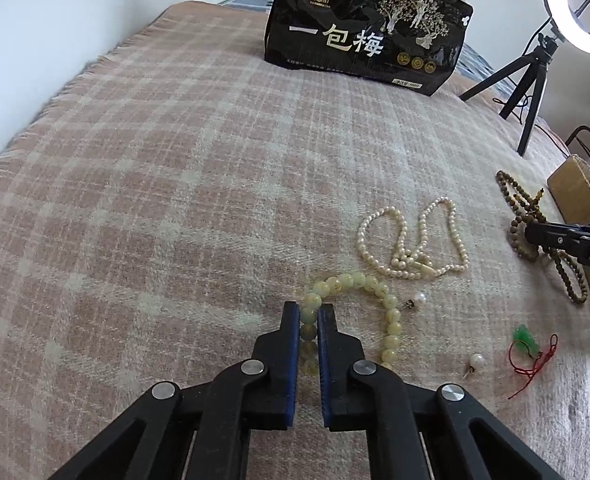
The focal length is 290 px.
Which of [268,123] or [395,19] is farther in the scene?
[395,19]

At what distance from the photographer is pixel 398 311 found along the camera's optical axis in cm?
14.1

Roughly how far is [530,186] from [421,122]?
169 mm

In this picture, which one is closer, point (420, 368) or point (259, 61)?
point (420, 368)

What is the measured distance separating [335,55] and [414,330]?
287 millimetres

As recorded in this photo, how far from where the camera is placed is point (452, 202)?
0.655 feet

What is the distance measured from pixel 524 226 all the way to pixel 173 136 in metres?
0.302

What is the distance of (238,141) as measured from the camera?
18.6cm

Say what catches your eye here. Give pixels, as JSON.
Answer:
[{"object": "white pearl necklace", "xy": [400, 262]}, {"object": "red cord", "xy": [527, 372]}, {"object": "pale yellow bead bracelet", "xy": [392, 316]}]

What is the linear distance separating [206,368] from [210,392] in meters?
0.048

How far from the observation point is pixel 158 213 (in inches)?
5.70

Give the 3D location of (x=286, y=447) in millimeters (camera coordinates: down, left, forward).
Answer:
(88, 4, 99)

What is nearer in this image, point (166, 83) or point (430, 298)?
point (430, 298)

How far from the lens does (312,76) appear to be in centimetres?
26.9

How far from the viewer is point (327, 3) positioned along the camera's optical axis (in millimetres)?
221

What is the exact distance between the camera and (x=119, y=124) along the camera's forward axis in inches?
6.90

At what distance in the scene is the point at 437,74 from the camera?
29.1cm

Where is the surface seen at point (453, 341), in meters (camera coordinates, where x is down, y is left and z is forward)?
(0.058, -0.090, 0.139)
